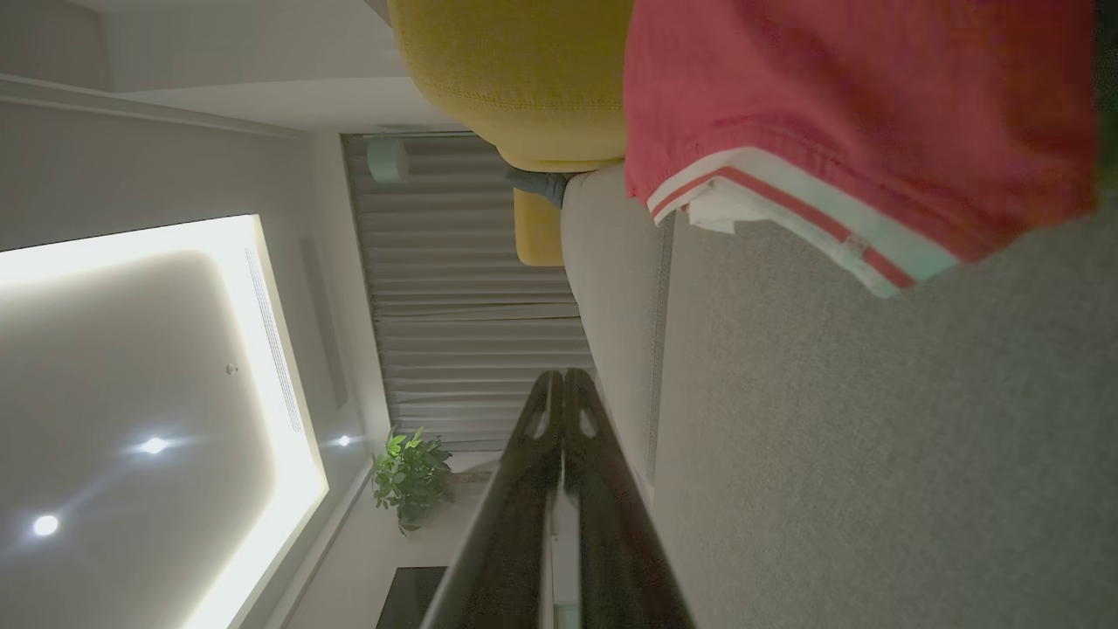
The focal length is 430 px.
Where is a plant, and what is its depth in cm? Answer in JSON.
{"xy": [410, 475], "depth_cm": 344.1}
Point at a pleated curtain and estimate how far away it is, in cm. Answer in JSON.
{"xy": [472, 332], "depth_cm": 396.5}
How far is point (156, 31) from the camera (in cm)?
149.2
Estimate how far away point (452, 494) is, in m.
3.84
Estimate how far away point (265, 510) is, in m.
2.98
